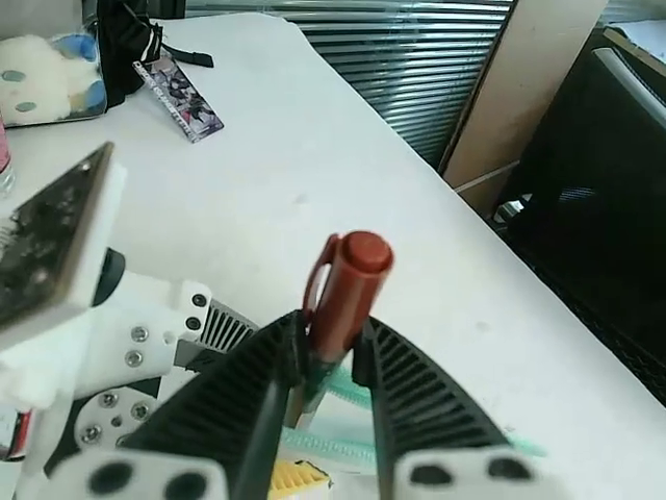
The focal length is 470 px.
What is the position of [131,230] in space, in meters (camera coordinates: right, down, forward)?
(-0.188, -0.017, 0.418)

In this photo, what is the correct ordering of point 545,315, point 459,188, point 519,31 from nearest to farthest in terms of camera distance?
point 545,315 → point 519,31 → point 459,188

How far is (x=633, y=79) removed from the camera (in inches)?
18.92

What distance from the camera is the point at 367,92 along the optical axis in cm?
104.4

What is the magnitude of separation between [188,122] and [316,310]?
17.40 inches

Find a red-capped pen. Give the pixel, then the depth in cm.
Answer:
[349,279], 11.7 cm

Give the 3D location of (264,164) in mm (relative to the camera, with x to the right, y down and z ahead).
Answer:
(-88, -96, 525)

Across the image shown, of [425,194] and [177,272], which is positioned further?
[425,194]

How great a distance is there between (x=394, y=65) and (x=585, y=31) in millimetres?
456

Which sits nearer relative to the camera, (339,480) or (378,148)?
(339,480)

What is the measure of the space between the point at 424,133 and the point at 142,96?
885mm

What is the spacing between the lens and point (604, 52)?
1.629ft

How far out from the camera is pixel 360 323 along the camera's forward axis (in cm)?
12.8

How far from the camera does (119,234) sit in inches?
16.21

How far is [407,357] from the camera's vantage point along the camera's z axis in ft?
0.375

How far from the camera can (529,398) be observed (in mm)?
441

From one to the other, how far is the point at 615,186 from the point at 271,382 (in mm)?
593

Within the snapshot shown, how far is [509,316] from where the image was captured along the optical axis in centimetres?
49.8
